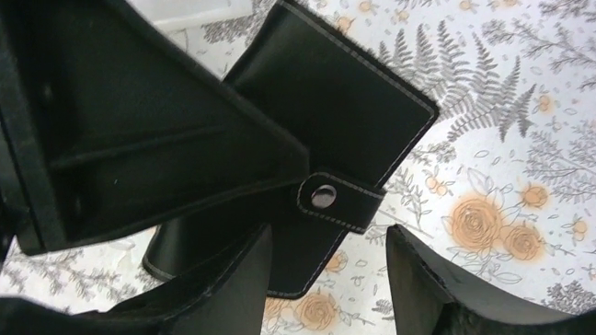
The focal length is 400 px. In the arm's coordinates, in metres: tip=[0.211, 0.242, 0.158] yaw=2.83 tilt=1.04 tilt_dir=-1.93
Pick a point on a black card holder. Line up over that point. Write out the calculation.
Black card holder: pixel (305, 75)
Going straight down, the gripper lands at: (326, 235)
Offset right in the image ≈ -0.009 m
Offset up in the image ≈ 0.051 m
Image right, in the arm's axes = (cos(yaw), sin(yaw)) = (cos(2.83), sin(2.83)) = (-0.952, 0.307)
Image up, in the arm's axes = (-sin(yaw), cos(yaw)) = (-0.307, -0.952)
Move = offset right * image right + offset up * image up = -0.009 * (-0.952, 0.307) + 0.051 * (-0.307, -0.952) = (-0.007, -0.051) m
Target = tip + move = (0.211, 0.242) + (-0.007, -0.051) = (0.204, 0.191) m
Distance to move = sqrt((-0.007)^2 + (-0.051)^2) = 0.051 m
Lined up before the move (within 0.02 m)? 0.051 >= 0.02, so no
